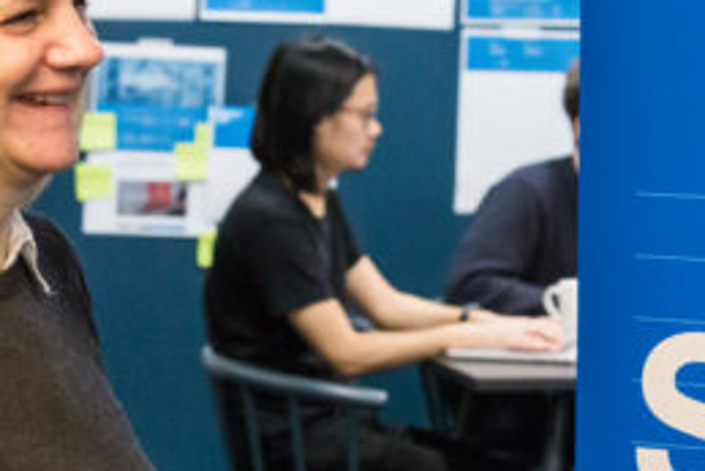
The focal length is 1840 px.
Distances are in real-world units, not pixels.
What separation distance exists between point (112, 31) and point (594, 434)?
3376 mm

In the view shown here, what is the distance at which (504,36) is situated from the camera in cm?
489

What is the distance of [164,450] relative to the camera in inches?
195

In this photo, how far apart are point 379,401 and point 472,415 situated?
681 millimetres

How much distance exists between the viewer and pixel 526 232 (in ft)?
14.1

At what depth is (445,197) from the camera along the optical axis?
4.93m

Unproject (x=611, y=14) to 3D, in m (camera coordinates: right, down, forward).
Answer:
(0.24, -0.20, 1.66)

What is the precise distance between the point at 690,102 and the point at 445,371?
7.51ft

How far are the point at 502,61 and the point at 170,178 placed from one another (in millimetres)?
928

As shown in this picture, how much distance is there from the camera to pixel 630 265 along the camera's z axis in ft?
5.52

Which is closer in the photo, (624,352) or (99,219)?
(624,352)

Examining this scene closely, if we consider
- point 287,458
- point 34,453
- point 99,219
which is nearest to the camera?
point 34,453

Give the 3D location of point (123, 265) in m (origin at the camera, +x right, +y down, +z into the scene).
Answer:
(-0.59, 0.08, 4.90)

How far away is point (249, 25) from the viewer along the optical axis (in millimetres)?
4892

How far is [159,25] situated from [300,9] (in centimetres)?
37

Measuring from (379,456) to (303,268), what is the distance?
0.43 metres

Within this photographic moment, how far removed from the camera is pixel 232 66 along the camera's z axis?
4888mm

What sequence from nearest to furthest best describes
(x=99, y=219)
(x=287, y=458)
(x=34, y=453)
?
(x=34, y=453), (x=287, y=458), (x=99, y=219)

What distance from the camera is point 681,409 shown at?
1.68m

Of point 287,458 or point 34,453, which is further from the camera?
point 287,458

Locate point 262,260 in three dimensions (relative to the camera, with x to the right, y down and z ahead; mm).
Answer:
(-189, 51, 3946)

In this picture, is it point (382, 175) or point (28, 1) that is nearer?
point (28, 1)

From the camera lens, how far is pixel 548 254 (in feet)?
14.2
